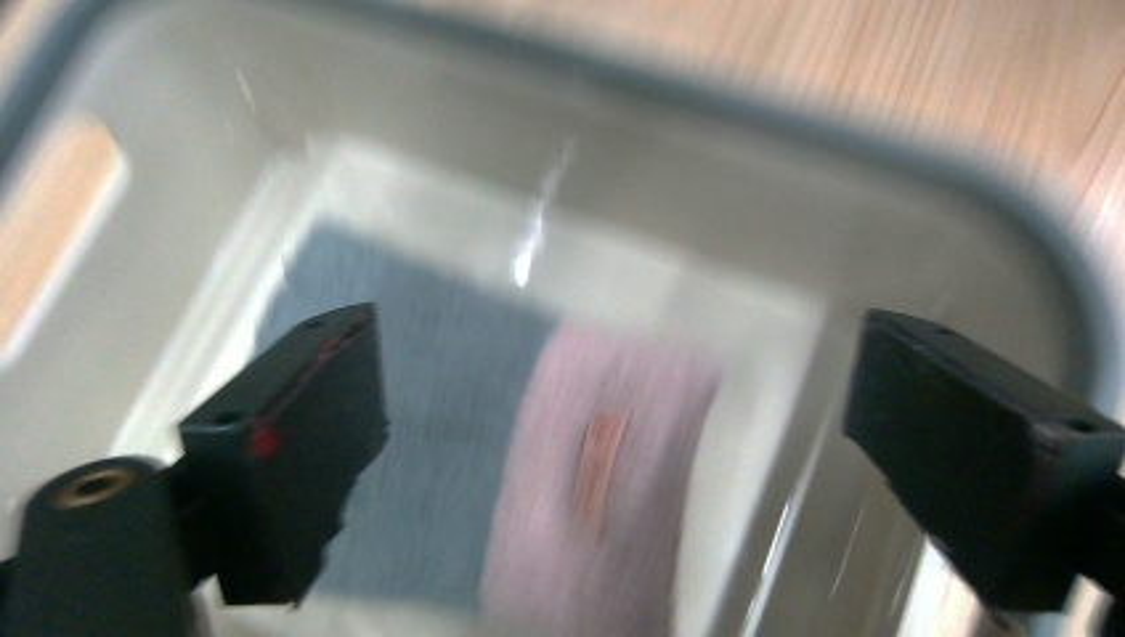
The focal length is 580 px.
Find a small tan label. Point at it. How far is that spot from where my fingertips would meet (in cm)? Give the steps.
Where the fingertips would meet: pixel (611, 357), depth: about 11.4 cm
Small tan label: pixel (611, 420), depth: about 18.9 cm
Ahead = object depth - fingertip depth = 18.9 - 11.4 = 7.5 cm
Right of the fingertips: about 0.6 cm
Down from the fingertips: about 2.6 cm
Total distance = sqrt(ahead^2 + right^2 + down^2) = sqrt(7.5^2 + 0.6^2 + 2.6^2) = 8.0 cm
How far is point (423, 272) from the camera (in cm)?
20.9
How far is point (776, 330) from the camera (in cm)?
19.4
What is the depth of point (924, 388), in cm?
7.9
